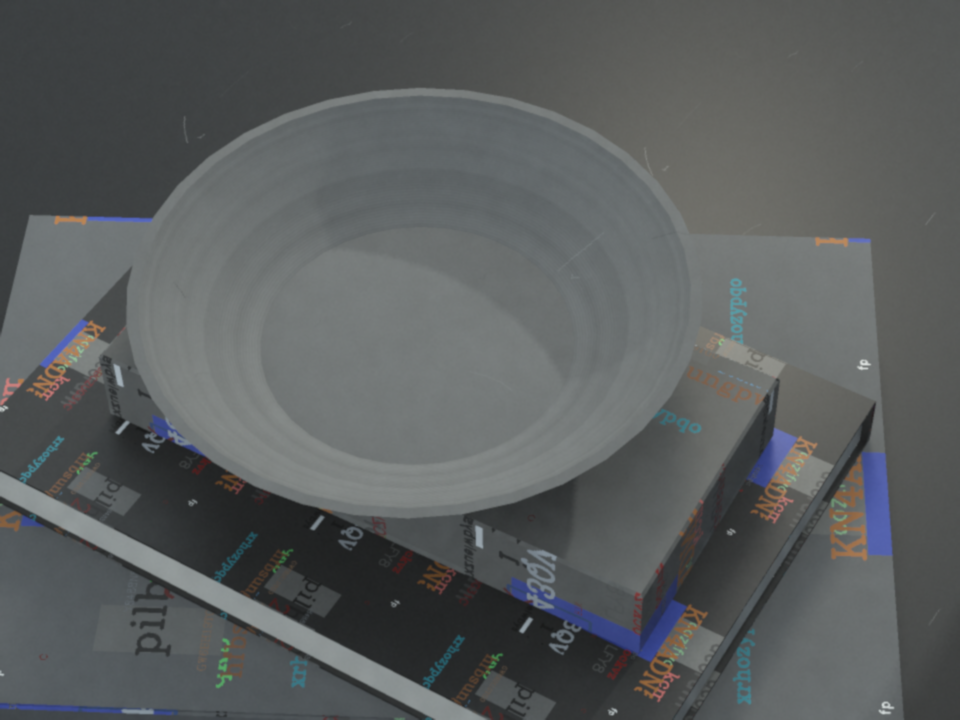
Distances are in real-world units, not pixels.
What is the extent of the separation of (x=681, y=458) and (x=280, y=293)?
0.381 feet

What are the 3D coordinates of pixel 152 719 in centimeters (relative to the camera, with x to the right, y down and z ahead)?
(-8.3, 9.1, 61.0)

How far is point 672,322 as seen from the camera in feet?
1.98

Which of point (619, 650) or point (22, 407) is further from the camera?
point (22, 407)

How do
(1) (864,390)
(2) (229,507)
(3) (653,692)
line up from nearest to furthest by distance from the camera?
1. (3) (653,692)
2. (2) (229,507)
3. (1) (864,390)

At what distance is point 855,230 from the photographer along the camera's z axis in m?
0.75

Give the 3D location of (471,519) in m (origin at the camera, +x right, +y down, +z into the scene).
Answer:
(-0.002, 0.039, 0.592)

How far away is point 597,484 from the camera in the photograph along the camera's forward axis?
23.56 inches

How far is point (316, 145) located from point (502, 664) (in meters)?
0.15

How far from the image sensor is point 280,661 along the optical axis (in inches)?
24.27

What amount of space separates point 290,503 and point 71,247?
0.430 ft

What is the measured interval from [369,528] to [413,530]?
0.61 inches

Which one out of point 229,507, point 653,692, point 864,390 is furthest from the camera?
point 864,390

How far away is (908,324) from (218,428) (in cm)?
23.7

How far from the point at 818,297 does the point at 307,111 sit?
0.16 m

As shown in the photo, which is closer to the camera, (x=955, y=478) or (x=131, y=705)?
(x=131, y=705)

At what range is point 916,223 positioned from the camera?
0.75 m

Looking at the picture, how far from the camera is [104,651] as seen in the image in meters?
0.62

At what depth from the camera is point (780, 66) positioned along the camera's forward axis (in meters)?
0.80

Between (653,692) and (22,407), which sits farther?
(22,407)

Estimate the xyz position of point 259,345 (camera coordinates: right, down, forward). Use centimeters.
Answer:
(-5.7, -0.4, 62.4)

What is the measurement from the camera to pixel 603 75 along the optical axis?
31.33 inches

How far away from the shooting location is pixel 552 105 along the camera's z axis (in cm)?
78.7
